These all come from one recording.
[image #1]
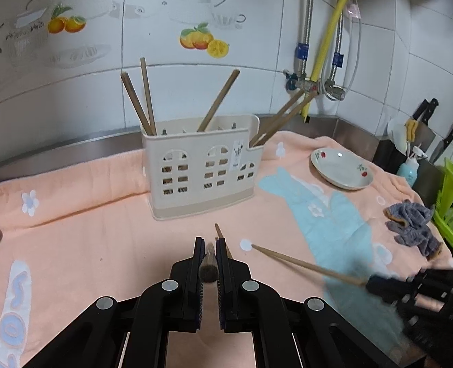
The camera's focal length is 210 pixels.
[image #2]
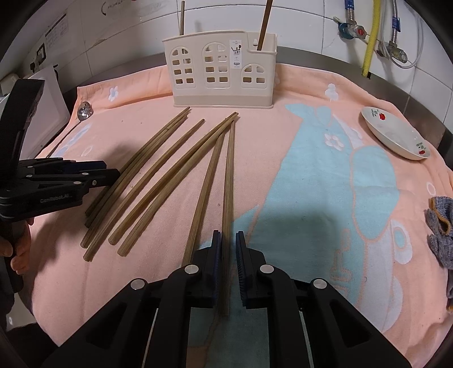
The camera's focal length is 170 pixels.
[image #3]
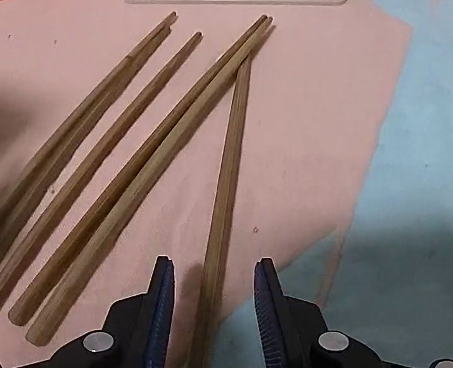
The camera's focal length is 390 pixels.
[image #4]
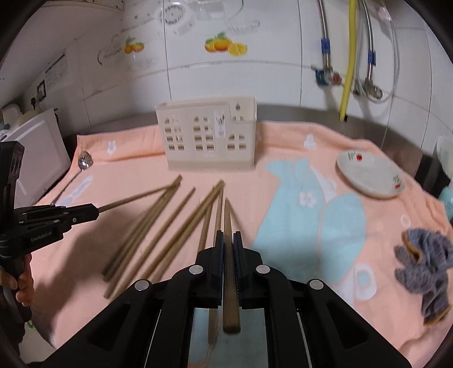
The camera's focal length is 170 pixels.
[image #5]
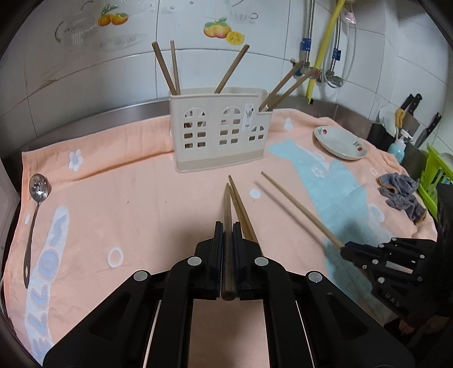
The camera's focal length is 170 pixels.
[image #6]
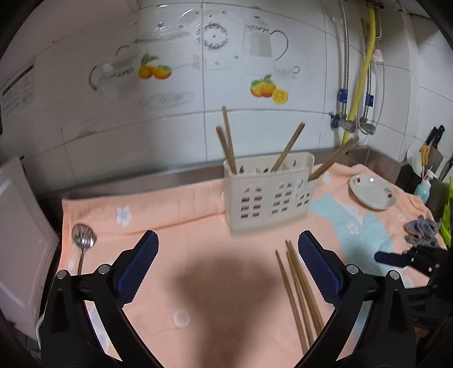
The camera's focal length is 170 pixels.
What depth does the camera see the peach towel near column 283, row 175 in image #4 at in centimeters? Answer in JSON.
{"estimate_cm": 33.7}
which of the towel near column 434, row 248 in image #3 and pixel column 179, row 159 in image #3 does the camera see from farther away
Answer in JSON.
{"estimate": "pixel column 179, row 159 in image #3"}
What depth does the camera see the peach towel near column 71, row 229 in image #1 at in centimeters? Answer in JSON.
{"estimate_cm": 26.9}
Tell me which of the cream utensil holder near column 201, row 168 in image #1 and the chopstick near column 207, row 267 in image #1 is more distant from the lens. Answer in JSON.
{"estimate": "cream utensil holder"}
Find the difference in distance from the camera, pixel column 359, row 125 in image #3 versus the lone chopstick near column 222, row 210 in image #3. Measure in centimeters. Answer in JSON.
{"estimate_cm": 3.0}
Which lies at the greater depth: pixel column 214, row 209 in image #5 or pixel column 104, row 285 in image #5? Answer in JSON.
{"estimate": "pixel column 214, row 209 in image #5"}
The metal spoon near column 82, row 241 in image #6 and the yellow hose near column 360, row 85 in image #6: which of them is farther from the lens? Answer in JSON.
{"estimate": "yellow hose"}
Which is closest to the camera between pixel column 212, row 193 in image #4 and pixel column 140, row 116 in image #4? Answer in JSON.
{"estimate": "pixel column 212, row 193 in image #4"}
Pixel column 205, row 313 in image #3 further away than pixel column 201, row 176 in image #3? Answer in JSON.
{"estimate": false}
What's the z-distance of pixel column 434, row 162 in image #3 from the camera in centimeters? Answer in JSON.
{"estimate_cm": 17.2}
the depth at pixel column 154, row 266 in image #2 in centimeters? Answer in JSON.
{"estimate_cm": 11.6}
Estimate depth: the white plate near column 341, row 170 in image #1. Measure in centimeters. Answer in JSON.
{"estimate_cm": 52.5}
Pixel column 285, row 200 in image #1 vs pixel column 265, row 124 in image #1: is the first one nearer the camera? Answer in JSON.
{"estimate": true}
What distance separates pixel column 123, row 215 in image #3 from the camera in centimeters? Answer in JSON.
{"estimate_cm": 16.2}
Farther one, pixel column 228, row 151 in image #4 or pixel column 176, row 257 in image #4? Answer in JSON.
{"estimate": "pixel column 228, row 151 in image #4"}
